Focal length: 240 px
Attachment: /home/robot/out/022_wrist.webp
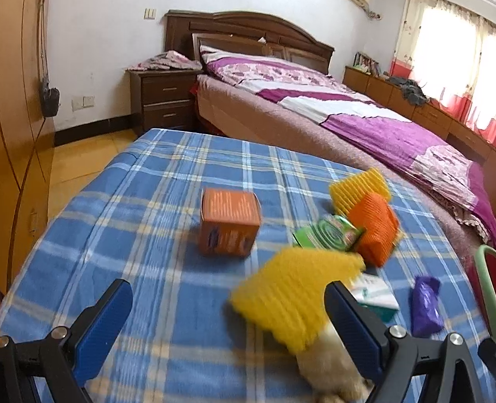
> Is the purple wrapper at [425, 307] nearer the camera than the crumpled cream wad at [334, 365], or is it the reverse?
The crumpled cream wad.
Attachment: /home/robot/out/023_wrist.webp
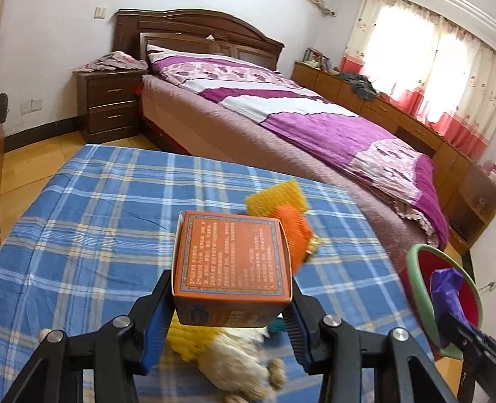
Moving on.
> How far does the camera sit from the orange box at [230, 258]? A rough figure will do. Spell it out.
Ten centimetres.
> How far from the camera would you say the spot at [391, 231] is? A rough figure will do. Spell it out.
Seventy centimetres.
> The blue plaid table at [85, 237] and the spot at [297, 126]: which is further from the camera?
The spot at [297, 126].
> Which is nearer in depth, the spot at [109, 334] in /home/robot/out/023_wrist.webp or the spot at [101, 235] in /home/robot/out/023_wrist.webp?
The spot at [109, 334] in /home/robot/out/023_wrist.webp.
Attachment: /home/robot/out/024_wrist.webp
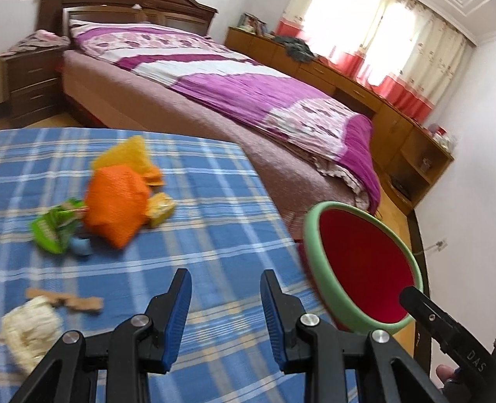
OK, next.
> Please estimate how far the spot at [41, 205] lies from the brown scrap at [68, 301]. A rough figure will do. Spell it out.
Fourteen centimetres.
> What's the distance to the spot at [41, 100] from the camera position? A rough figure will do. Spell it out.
One hundred two centimetres.
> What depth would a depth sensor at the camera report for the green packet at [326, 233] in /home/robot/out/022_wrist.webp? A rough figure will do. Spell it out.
Twenty-three centimetres.
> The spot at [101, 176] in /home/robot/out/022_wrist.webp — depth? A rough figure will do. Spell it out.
Twenty-seven centimetres.
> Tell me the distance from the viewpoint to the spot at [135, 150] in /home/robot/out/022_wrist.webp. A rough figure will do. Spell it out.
Thirty-three centimetres.
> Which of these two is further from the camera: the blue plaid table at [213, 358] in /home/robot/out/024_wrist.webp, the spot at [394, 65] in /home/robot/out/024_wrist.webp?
The spot at [394, 65] in /home/robot/out/024_wrist.webp.
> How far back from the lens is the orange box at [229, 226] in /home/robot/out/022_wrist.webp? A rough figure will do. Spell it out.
Nineteen centimetres.
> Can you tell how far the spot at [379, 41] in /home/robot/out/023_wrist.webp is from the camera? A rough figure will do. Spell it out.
Two hundred forty-two centimetres.
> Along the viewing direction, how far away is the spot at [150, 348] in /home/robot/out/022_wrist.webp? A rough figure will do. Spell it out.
Thirteen centimetres.
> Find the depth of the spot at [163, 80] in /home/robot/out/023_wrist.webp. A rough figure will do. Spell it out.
One hundred thirty-seven centimetres.
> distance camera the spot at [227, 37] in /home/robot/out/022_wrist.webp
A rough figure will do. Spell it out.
One hundred sixty-six centimetres.
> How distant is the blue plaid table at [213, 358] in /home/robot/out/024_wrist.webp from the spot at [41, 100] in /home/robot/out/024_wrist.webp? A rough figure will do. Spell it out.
One hundred seventy-six centimetres.
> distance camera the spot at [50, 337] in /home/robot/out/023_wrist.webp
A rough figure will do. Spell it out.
Five centimetres.
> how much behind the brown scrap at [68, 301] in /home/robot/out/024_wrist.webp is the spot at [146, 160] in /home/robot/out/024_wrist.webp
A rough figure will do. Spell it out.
Eleven centimetres.
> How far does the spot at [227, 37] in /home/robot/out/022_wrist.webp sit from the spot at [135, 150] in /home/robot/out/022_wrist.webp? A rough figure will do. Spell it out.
One hundred eighty-six centimetres.
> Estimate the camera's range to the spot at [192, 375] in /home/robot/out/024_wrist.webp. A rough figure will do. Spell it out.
Sixteen centimetres.
